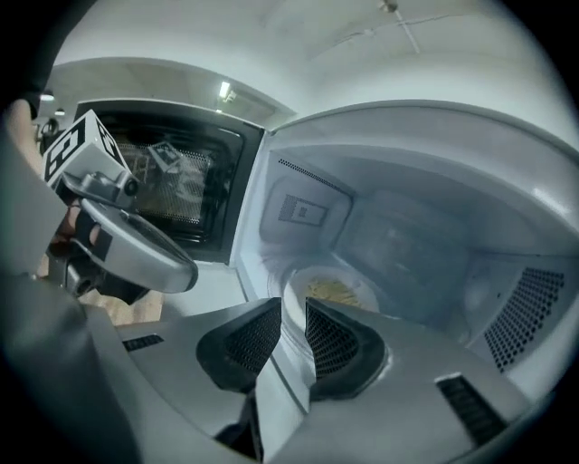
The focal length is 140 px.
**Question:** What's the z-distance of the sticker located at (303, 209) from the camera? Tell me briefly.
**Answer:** Roughly 11.6 inches.

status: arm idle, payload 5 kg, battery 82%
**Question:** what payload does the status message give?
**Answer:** the payload is 5 kg.

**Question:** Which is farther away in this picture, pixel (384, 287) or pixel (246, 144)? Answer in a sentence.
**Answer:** Pixel (384, 287) lies farther out.

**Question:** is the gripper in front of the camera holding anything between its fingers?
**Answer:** no, nothing

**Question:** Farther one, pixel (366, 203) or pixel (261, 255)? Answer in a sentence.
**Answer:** Pixel (366, 203) is further away.

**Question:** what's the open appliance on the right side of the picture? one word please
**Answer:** microwave

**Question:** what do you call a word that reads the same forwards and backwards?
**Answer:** a word that reads the same both ways is called a palindrome.

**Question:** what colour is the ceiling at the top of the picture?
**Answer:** white

